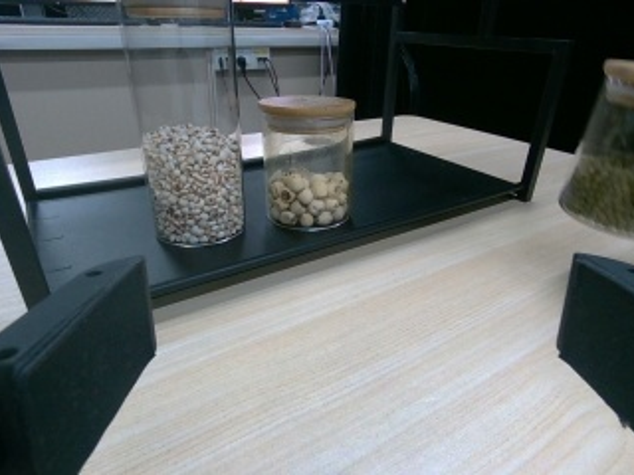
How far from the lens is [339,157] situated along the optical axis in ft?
1.07

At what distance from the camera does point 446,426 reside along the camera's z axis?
0.19 m

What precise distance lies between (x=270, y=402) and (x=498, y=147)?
22.52 inches

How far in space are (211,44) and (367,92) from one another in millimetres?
1273

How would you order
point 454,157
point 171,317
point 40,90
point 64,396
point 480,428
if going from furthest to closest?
1. point 40,90
2. point 454,157
3. point 171,317
4. point 480,428
5. point 64,396

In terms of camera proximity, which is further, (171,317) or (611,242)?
(611,242)

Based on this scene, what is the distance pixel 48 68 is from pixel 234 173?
5.600 feet

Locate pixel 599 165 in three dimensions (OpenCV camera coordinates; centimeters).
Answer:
(17.0, -4.4, 25.5)

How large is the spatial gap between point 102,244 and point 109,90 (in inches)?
66.41

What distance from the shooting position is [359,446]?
176 mm

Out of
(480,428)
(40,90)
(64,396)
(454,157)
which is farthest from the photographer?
(40,90)

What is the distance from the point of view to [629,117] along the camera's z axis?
0.23 m

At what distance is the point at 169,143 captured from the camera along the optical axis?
10.81 inches

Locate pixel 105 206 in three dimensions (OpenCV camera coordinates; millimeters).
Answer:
(-181, -26, 369)

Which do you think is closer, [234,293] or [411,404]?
[411,404]

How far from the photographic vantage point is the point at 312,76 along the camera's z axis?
7.619ft

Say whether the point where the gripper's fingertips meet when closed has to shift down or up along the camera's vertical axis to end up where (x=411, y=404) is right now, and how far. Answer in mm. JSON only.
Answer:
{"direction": "down", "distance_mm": 69}

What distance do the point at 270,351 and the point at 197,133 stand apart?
0.473ft

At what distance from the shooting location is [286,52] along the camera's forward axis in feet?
7.24

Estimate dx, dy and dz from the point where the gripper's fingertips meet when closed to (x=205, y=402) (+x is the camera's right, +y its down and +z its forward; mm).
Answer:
(-61, 67, 81)

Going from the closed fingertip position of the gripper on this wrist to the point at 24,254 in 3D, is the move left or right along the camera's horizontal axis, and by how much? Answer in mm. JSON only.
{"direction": "left", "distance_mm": 142}

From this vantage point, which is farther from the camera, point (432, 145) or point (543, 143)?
point (432, 145)

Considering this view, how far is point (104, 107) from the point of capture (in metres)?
1.74

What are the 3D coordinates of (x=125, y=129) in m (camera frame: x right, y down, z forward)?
(-0.804, -0.454, 1.811)

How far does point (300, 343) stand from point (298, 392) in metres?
0.04

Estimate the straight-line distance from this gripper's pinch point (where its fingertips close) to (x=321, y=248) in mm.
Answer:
198

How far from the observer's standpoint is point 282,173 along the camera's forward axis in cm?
32.6
